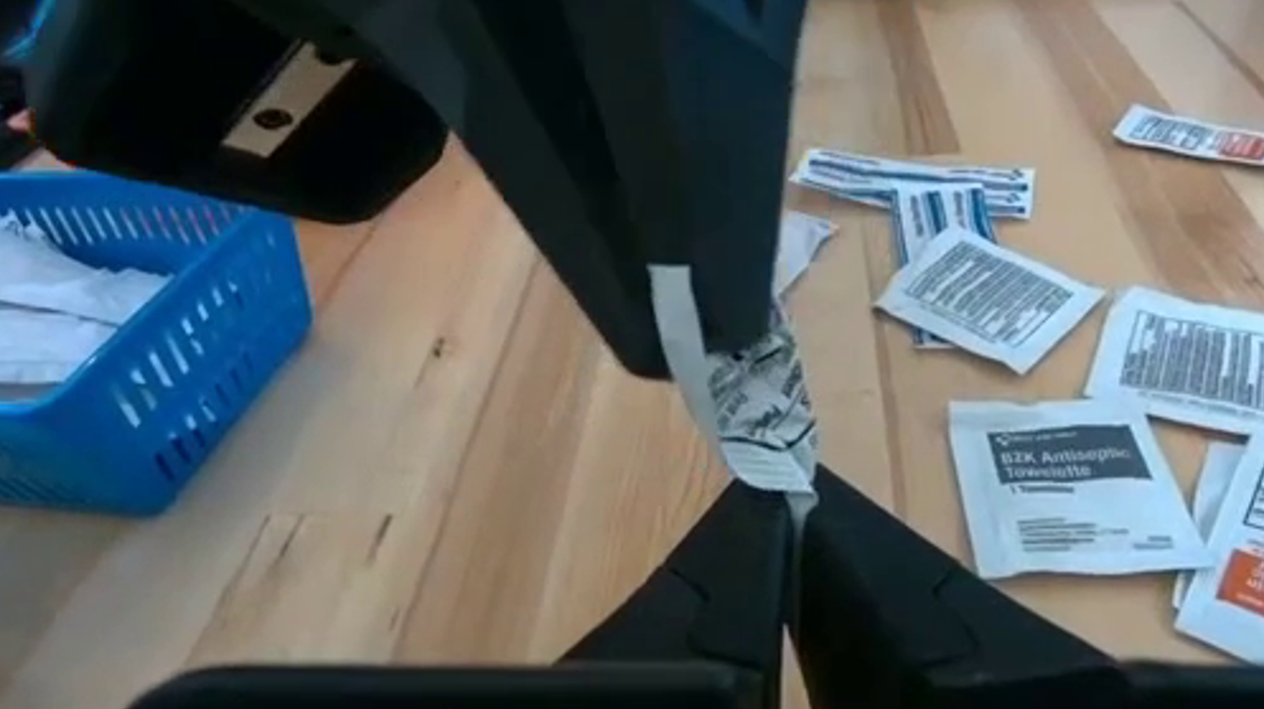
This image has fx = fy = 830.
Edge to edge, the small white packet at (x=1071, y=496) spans 53mm.
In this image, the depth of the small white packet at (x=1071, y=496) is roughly 208mm.
